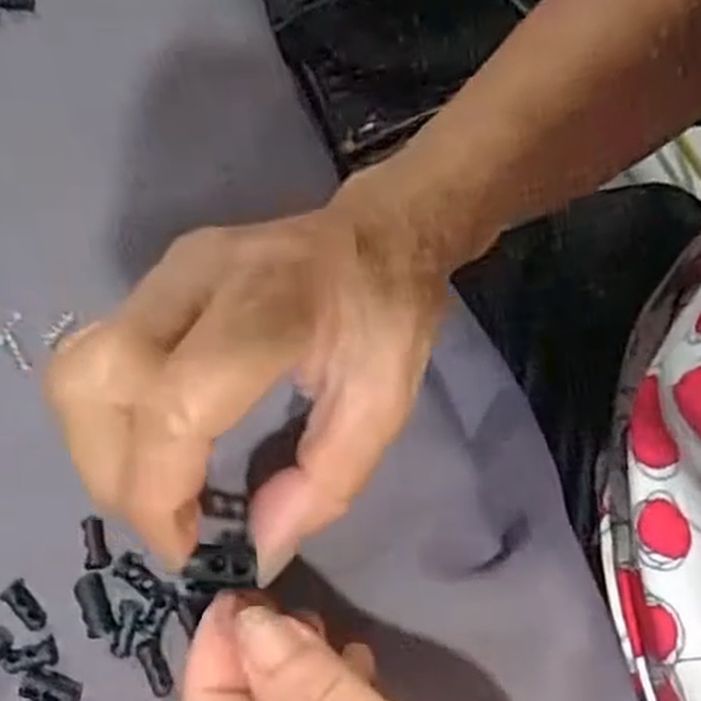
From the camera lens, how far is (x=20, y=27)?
358 mm

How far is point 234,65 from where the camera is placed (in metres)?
0.348

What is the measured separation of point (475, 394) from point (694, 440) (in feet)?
0.313

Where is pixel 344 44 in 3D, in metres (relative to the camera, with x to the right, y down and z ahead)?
(-0.005, -0.173, 0.545)

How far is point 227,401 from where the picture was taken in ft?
0.656

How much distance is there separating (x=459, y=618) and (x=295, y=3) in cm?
40.1

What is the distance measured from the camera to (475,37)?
0.544 metres

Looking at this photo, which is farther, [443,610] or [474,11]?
[474,11]

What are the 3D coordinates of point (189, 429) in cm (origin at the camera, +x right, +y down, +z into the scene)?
(-3.6, 1.8, 19.7)

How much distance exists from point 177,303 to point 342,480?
0.059 metres

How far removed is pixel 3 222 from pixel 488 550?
0.209 metres

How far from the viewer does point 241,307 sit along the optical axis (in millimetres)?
201

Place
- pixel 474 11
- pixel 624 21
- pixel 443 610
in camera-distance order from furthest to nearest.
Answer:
pixel 474 11 → pixel 624 21 → pixel 443 610

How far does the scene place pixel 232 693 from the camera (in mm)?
208

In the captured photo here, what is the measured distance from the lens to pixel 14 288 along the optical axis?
1.032ft

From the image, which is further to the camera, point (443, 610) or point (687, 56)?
point (687, 56)

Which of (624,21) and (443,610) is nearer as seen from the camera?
(443,610)

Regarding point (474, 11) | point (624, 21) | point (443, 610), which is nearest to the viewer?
point (443, 610)

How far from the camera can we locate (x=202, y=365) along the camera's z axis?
0.653 feet

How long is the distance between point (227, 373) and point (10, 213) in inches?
6.73

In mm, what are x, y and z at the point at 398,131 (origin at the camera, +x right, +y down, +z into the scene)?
(27, -125, 545)

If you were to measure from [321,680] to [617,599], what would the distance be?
0.606 ft

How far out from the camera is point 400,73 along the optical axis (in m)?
0.546
